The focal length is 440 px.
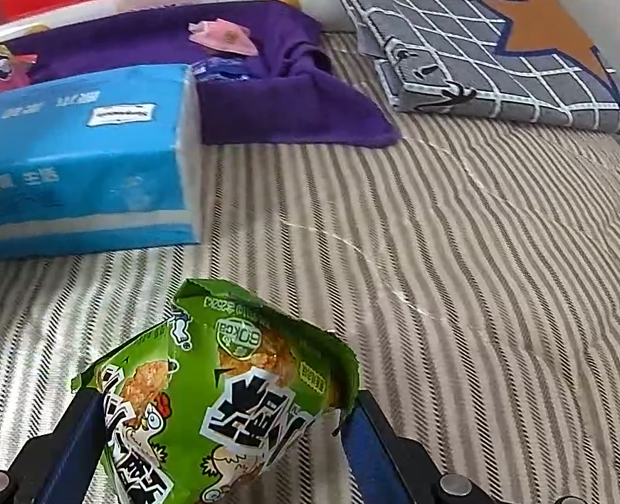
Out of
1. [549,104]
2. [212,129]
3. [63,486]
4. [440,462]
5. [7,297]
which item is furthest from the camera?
[549,104]

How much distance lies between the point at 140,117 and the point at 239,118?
0.086 metres

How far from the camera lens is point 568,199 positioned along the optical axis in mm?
240

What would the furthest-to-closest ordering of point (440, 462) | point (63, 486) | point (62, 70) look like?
1. point (62, 70)
2. point (440, 462)
3. point (63, 486)

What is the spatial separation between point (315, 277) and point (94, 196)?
95 mm

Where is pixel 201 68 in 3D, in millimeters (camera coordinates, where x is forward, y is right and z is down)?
(283, -71, -130)

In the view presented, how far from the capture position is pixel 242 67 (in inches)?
11.24

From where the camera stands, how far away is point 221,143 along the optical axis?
0.808 ft

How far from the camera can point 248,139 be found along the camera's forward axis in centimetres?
24.6

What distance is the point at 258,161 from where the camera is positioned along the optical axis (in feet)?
0.780

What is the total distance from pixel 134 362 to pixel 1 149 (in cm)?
11.9

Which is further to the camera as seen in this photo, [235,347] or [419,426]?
[419,426]

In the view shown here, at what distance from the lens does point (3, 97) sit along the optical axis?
6.96 inches

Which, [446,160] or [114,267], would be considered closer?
[114,267]

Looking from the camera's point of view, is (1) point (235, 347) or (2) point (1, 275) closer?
(1) point (235, 347)

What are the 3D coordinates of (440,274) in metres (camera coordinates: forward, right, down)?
(0.189, 0.058, 0.009)

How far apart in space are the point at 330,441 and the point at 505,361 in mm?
77

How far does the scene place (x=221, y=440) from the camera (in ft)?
0.261

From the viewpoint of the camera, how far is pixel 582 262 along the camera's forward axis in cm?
20.3

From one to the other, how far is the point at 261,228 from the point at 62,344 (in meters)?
0.100

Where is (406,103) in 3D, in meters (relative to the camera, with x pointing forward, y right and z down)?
(0.278, 0.067, -0.098)

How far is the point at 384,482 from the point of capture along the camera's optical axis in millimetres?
84

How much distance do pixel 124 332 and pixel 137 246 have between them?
0.044 metres
